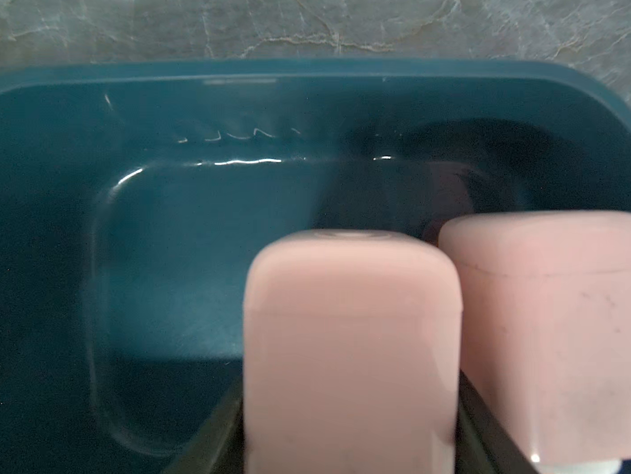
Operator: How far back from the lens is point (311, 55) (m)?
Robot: 0.16m
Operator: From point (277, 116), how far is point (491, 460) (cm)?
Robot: 12cm
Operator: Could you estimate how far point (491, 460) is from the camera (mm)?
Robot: 64mm
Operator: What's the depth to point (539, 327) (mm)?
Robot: 77mm
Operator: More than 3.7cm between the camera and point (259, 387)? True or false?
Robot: True
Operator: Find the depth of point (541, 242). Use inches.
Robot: 3in
